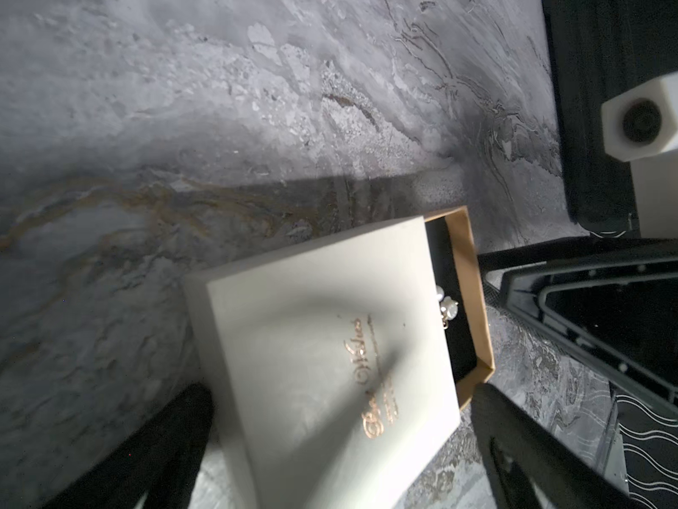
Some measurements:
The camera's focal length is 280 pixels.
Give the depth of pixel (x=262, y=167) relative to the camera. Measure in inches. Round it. 5
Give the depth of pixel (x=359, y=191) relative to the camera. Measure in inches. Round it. 6
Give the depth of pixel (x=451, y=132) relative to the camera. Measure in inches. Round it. 8
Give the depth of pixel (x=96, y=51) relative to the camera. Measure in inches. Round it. 3
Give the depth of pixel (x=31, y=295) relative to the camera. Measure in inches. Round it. 3
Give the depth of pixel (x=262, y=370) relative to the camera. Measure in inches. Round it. 3
